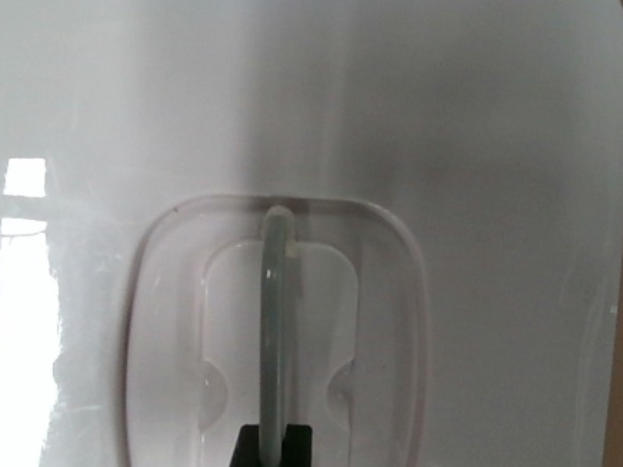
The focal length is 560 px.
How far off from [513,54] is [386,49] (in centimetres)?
4.3

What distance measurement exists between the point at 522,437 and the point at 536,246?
0.07 metres

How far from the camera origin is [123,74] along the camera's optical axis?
0.557ft

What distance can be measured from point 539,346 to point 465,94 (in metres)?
0.09

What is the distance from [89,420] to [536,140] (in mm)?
174

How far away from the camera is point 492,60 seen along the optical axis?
185 mm

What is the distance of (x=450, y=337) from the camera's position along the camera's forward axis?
18.9 centimetres

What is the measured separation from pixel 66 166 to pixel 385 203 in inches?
3.96

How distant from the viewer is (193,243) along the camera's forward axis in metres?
0.18

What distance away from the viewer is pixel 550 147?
19.0cm

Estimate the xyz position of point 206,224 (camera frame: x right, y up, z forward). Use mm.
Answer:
(-33, 3, 177)

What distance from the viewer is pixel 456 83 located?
184 mm

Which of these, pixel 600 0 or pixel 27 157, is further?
pixel 600 0

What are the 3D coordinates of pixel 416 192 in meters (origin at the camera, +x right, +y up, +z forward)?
(0.035, 0.014, 0.185)

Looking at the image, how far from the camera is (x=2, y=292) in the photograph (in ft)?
0.54

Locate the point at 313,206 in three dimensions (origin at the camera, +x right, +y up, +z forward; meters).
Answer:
(0.001, 0.009, 0.182)

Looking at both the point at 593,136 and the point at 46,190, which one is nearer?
the point at 46,190

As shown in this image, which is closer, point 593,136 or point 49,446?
point 49,446

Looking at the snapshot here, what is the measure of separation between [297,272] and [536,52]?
0.11 meters

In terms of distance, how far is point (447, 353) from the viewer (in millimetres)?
189

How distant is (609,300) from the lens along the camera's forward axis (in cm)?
19.6
